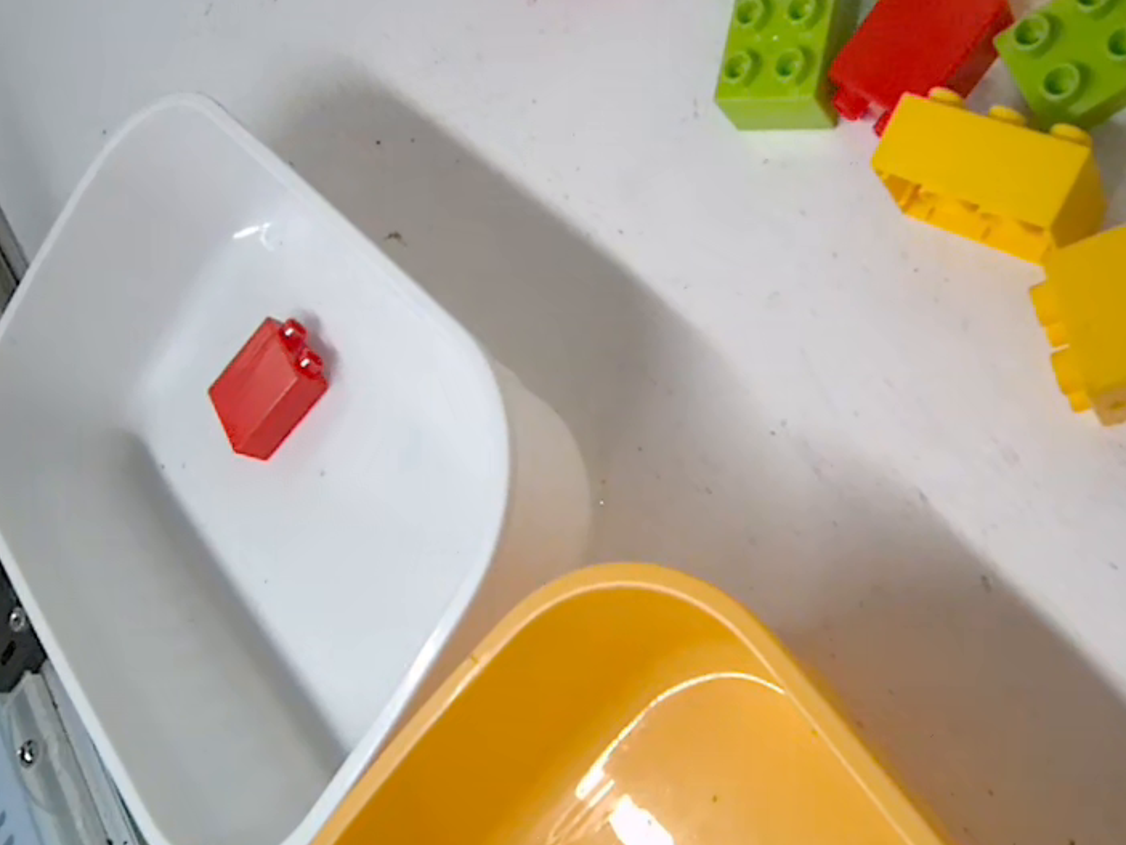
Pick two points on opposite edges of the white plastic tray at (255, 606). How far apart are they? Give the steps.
True size: about 16.6 cm
Edges: (53, 658), (410, 283)
Apparent size = sqrt((410 - 53)^2 + (658 - 283)^2) = 518 px
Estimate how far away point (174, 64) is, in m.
0.509
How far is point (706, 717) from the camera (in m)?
0.289
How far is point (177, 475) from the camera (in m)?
0.433
